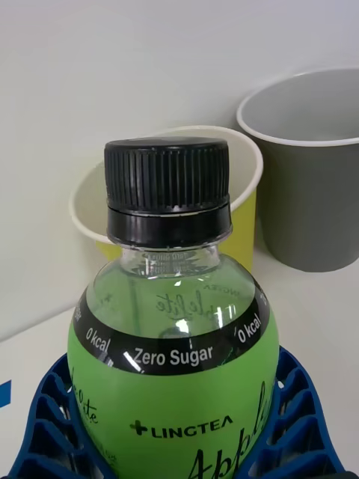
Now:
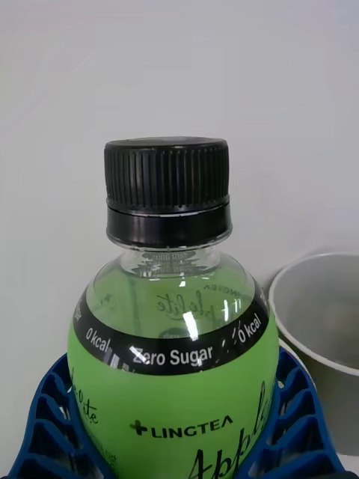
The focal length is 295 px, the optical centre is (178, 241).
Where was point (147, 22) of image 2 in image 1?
out of view
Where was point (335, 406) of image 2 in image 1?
[297, 208]
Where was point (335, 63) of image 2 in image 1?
out of view
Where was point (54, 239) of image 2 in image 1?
out of view
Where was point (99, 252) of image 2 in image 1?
[46, 21]
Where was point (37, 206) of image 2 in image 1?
out of view
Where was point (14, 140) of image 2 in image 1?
out of view
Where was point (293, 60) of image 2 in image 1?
out of view
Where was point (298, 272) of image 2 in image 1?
[278, 92]
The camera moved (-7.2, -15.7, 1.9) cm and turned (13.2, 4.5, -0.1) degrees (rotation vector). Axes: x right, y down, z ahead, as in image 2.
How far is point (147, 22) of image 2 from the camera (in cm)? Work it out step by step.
Match in image 1: out of view, so can't triangulate
Depth by eye ≈ 26.4 cm
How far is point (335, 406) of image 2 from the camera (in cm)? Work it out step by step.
Match in image 1: (297, 208)
Lens distortion: small
Without the rotation = (297, 208) rotated by (-13.2, -4.5, 0.1) degrees = (271, 276)
Shift in y = 276 − 406 = -130 px
Pixels from centre = 276 − 241 = 35 px
Depth = (focal length × move down − pixels from centre × move ahead) ÷ shift = (295 × (-15.7) − 35 × 1.9) ÷ (-130) = (-4631.5 − 66.5) ÷ (-130) = -4698 ÷ (-130) = 36.1 cm
